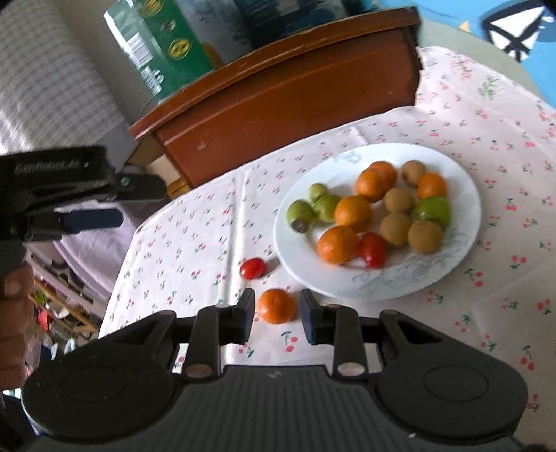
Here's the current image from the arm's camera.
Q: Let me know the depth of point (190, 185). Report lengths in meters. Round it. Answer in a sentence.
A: The camera sees point (190, 185) at a depth of 0.46 meters.
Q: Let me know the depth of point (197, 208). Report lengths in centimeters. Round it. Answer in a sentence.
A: From the viewpoint of this photo, point (197, 208) is 40 centimeters away.
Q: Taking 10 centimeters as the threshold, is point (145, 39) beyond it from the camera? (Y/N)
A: Y
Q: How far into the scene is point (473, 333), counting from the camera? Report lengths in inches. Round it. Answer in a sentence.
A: Measured from the camera, point (473, 333) is 5 inches away.
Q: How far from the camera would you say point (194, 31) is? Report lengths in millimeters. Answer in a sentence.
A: The estimated depth of point (194, 31) from the camera is 260 millimeters.
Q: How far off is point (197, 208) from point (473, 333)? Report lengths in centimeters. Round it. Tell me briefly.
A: Straight-line distance, point (473, 333) to point (197, 208): 39 centimeters.
